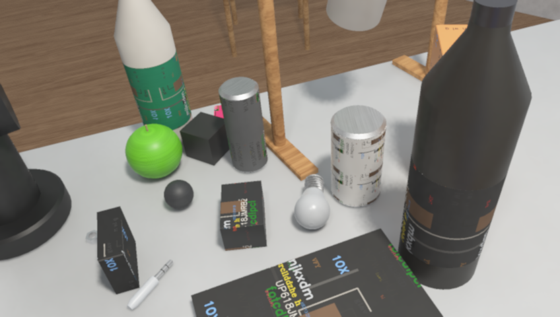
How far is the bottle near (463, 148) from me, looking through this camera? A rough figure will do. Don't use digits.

Thirty-nine centimetres

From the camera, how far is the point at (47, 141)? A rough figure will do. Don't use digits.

Two hundred one centimetres

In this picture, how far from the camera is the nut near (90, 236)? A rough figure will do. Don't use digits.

Sixty-one centimetres

